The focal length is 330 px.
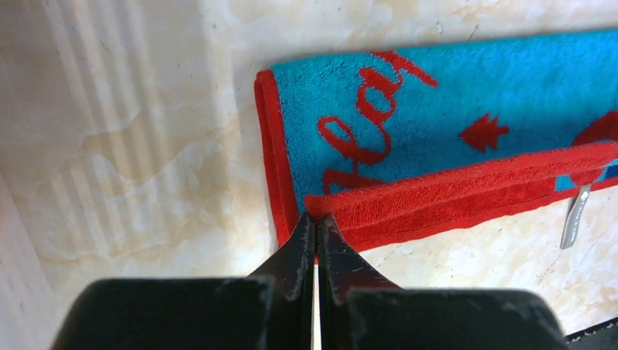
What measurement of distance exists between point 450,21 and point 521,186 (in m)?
0.12

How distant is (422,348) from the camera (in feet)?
0.10

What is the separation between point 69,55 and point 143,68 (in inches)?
1.06

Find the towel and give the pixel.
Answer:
(448, 202)

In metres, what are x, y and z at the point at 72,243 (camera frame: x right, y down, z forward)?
(-0.112, 0.033, 0.159)

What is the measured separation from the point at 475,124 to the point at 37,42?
0.22 m

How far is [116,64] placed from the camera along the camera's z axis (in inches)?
5.54

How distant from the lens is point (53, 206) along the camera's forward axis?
151 millimetres

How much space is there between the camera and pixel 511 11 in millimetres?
189

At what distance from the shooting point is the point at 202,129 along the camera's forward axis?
0.524 ft

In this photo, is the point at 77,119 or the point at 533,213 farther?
the point at 533,213

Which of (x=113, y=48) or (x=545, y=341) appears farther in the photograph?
(x=113, y=48)

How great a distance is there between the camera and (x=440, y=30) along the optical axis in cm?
17.9

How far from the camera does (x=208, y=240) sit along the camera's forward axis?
179 mm

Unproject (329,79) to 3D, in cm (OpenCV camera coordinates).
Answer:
(1.0, -4.6, 16.2)

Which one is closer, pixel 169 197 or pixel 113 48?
pixel 113 48

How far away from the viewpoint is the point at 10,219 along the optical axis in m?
0.15

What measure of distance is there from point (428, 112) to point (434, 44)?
3.7 cm
